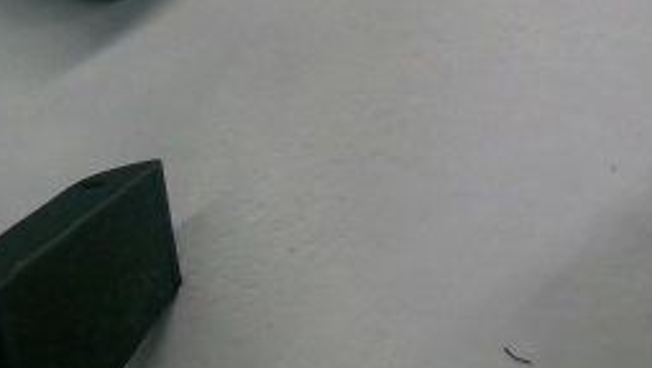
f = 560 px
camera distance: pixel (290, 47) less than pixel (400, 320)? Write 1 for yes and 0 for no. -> 0
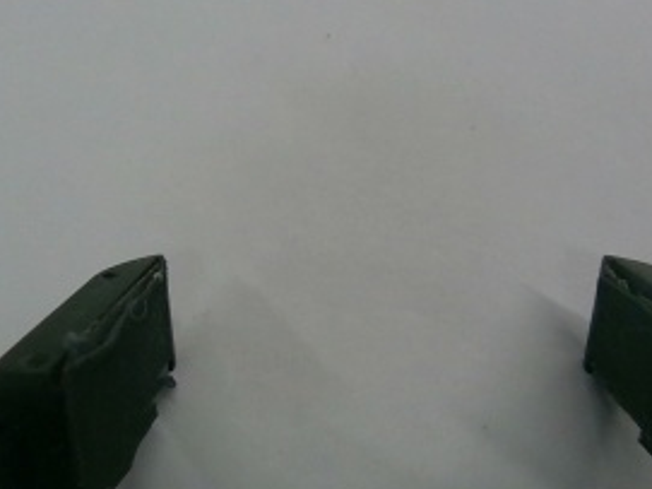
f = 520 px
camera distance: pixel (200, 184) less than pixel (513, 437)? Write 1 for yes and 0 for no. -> 0
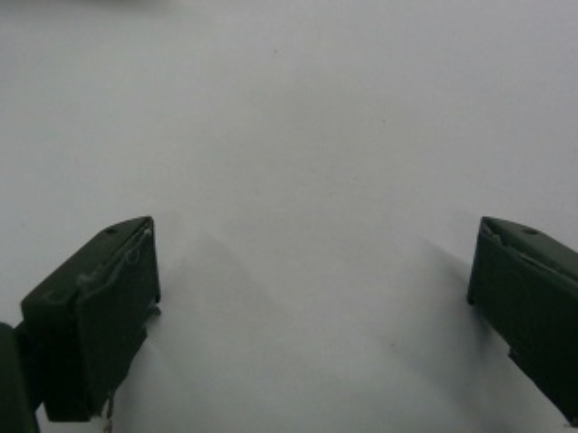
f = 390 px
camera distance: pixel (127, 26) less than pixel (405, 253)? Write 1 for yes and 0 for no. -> 0
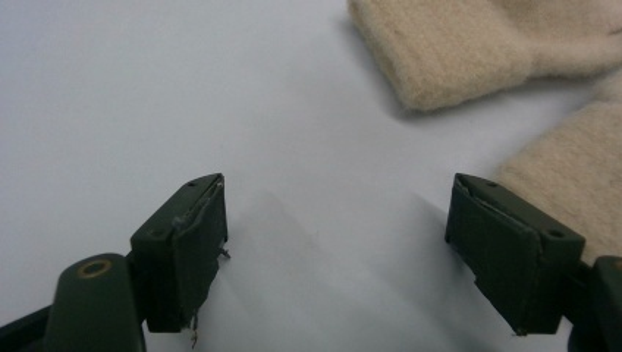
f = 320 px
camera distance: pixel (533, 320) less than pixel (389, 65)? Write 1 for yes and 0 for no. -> 1
